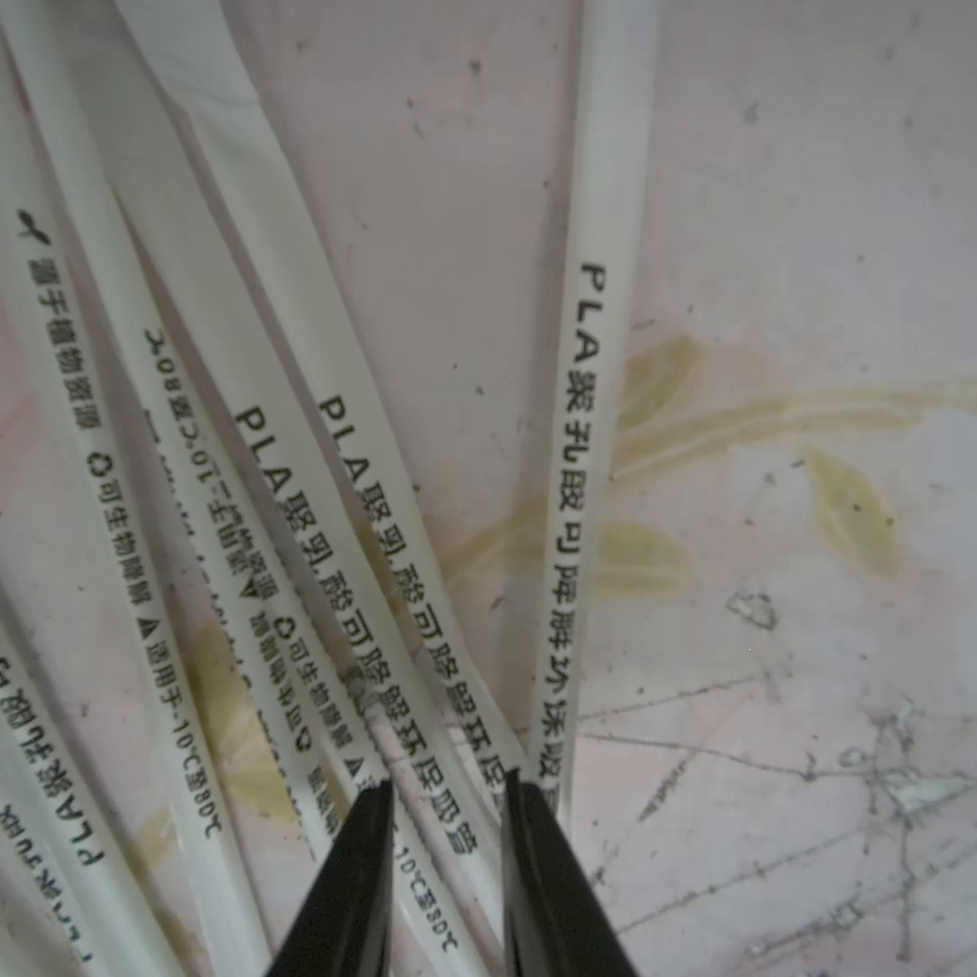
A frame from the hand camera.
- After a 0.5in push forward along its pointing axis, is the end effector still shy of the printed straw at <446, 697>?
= Yes
